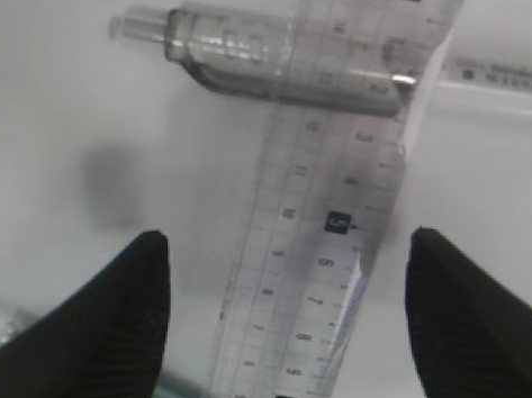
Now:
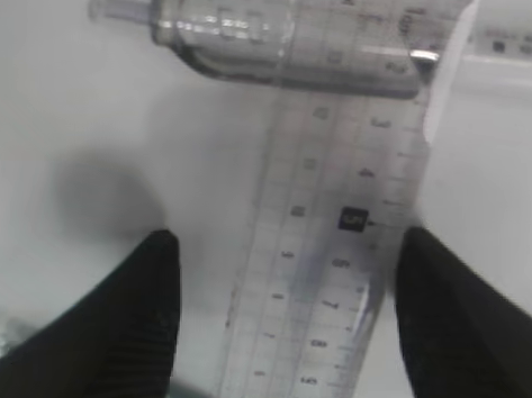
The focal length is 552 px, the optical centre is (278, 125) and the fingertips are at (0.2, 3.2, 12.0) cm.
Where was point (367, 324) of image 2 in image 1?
[349, 320]
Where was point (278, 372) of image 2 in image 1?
[266, 363]
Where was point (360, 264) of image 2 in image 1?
[344, 264]
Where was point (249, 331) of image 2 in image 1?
[240, 323]
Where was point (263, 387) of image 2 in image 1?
[252, 377]
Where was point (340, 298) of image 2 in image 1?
[324, 295]
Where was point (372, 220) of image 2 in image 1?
[355, 224]
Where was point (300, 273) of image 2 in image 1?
[289, 271]
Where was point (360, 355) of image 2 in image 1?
[342, 349]
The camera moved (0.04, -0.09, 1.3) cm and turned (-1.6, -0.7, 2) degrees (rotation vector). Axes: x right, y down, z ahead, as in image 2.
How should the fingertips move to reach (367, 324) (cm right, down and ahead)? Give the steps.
Match in image 1: (349, 320)
Lens distortion: small
With the camera's turn undone = (349, 320) rotated by (1.6, 0.7, -2) degrees = (362, 300)
Parallax in y = 300 - 324 = -24 px
Pixels from centre = 300 - 125 = 175 px
Depth = (focal length * move down - pixels from centre * move ahead) / parallax = (552 * (-0.09) - 175 * 1.3) / (-24) = (-49.68 - 227.5) / (-24) = -277.18 / (-24) = 11.5 cm
Right of the camera = (x - centre x) * depth / focal length = (367 - 278) * 11.5 / 552 = 1.9 cm
Down from the camera = (y - centre y) * depth / focal length = (324 - 125) * 11.5 / 552 = 4.1 cm
From the fingertips = (right, down, depth) - fingertips = (1.9, 4.1, 11.5) - (0.2, 3.2, 12.0) = (1.7, 0.9, -0.5) cm
If I closed now, would that point be between the fingertips? yes
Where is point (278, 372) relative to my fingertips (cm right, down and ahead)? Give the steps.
Match in image 1: (266, 363)
Lens distortion: small
With the camera's turn undone = (266, 363) rotated by (1.6, 0.7, -2) degrees = (281, 345)
Parallax in y = 345 - 372 = -27 px
Pixels from centre = 345 - 125 = 220 px
Depth = (focal length * move down - pixels from centre * move ahead) / parallax = (552 * (-0.09) - 220 * 1.3) / (-27) = (-49.68 - 286) / (-27) = -335.68 / (-27) = 12.4 cm
Right of the camera = (x - centre x) * depth / focal length = (278 - 278) * 12.4 / 552 = 0.0 cm
Down from the camera = (y - centre y) * depth / focal length = (372 - 125) * 12.4 / 552 = 5.5 cm
From the fingertips = (right, down, depth) - fingertips = (0.0, 5.5, 12.4) - (0.2, 3.2, 12.0) = (-0.2, 2.3, 0.4) cm
If I closed now, would that point be between the fingertips? no
